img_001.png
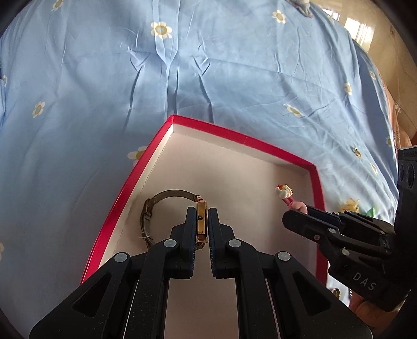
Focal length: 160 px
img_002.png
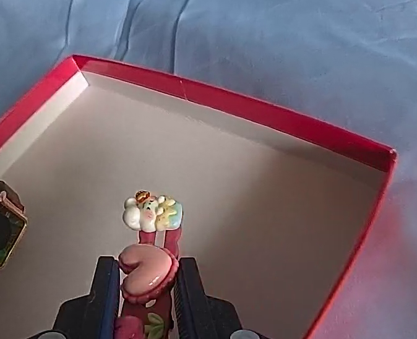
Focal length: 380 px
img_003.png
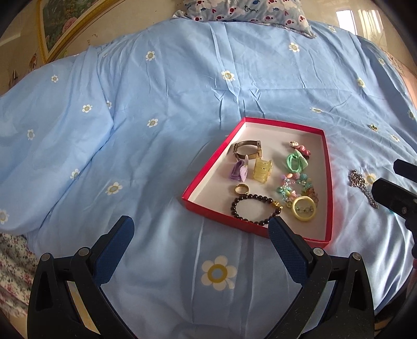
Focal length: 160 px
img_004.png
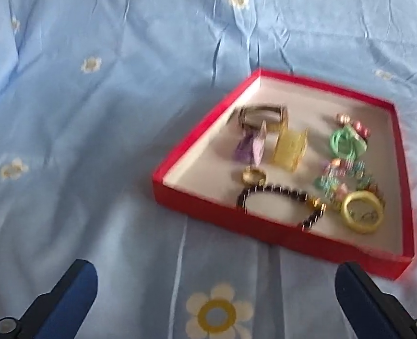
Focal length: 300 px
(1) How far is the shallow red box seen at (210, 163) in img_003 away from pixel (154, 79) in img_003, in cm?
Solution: 48.1
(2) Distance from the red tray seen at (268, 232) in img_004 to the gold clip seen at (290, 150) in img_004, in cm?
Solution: 9.9
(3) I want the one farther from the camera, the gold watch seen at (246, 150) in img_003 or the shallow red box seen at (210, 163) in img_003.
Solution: gold watch
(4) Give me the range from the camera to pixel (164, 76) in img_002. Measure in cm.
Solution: 20.1
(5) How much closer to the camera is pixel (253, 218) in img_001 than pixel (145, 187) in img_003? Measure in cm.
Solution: 17.8
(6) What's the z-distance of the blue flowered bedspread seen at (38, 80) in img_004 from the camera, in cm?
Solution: 53.9
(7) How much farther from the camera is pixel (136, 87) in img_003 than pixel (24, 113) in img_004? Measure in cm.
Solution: 13.2
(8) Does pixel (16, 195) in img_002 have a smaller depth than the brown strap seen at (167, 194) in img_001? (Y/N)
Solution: N
